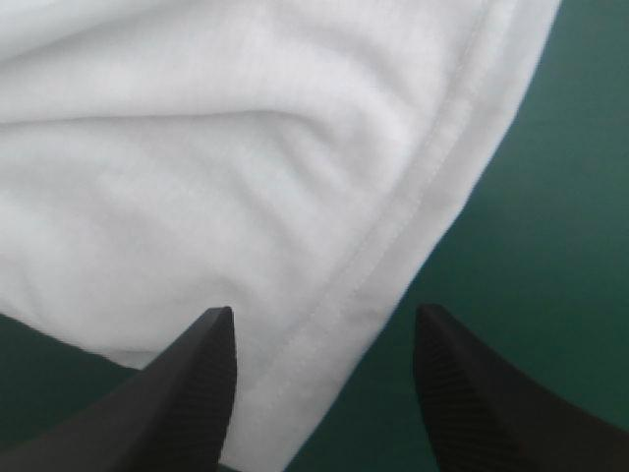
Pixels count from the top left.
Check whether the distance from the camera to pixel (395, 29) exceeds 7 centimetres. Answer: yes
Not the pixel distance, the real one: how far is pixel (173, 352) from pixel (395, 29)? Roughly is fine. Answer: Approximately 10 centimetres.
What's the as-the-crow-flies distance from pixel (299, 166) to pixel (463, 201)? Roughly is fine. Answer: That's roughly 5 centimetres.
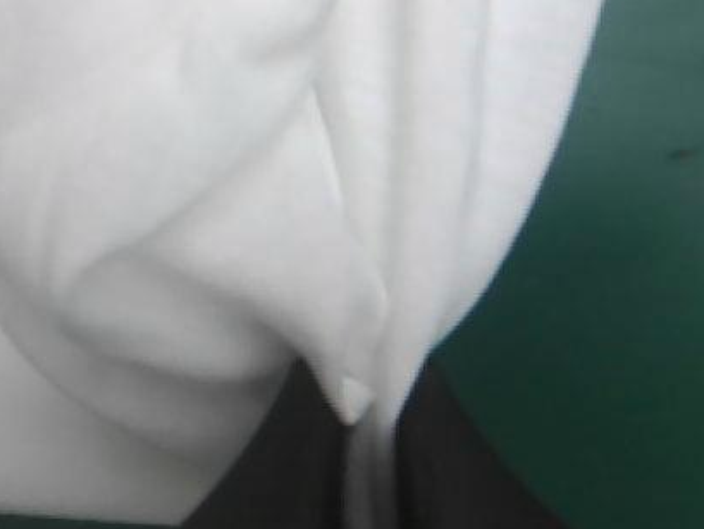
Check whether the distance from the camera to pixel (469, 528) exceeds 5 centimetres. Answer: yes
Not the pixel distance, the real one: how far is pixel (513, 33) from pixel (24, 37)? Roughly is fine. Answer: Approximately 7 centimetres.
What's the as-the-crow-flies distance from pixel (479, 121) to pixel (284, 369)? Roughly is fine. Answer: That's roughly 5 centimetres.
